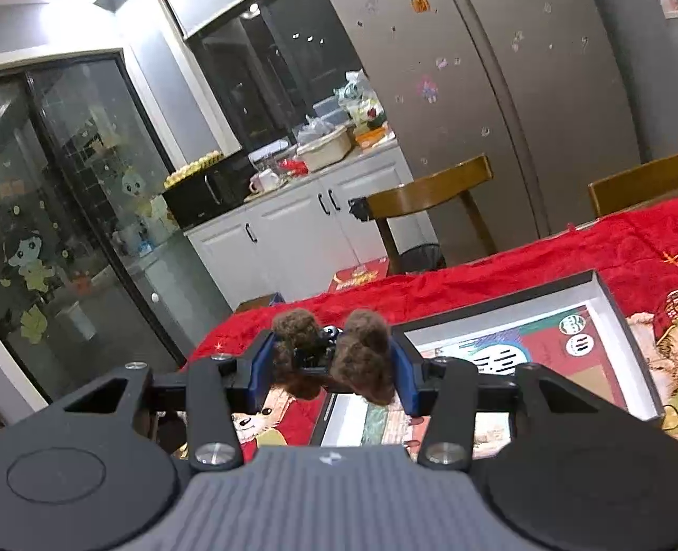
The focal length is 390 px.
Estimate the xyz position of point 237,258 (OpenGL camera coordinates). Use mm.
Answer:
(-576, 93, -2202)

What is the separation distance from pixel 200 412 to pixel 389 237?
4.106 feet

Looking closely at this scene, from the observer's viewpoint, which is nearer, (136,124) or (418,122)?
(418,122)

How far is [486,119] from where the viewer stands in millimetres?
1246

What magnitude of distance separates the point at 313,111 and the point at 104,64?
144.2 centimetres

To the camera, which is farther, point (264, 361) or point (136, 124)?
point (136, 124)

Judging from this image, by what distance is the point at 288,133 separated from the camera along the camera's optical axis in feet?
7.413

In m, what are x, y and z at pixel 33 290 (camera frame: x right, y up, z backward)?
(-1.341, -0.097, -1.351)

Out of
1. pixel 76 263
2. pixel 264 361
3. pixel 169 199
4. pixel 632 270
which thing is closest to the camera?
pixel 264 361

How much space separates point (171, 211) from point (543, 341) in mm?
2217

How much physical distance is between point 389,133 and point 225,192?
36.10 inches

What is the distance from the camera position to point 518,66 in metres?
1.123

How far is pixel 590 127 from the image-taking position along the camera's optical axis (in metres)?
1.152

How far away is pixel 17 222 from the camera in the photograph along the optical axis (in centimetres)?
132.6

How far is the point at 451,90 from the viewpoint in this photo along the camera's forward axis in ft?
4.014

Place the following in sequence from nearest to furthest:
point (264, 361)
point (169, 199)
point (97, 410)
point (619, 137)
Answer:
1. point (97, 410)
2. point (264, 361)
3. point (619, 137)
4. point (169, 199)

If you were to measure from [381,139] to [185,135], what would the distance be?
4.362ft

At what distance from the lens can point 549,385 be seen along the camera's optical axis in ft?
0.260

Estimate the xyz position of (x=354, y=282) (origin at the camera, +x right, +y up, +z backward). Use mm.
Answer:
(76, -33, -1928)

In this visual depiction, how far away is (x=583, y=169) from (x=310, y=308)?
1199 mm

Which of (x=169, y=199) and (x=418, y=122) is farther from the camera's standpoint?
(x=169, y=199)

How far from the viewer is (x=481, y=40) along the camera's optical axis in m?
1.111

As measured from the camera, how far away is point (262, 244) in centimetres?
211.9
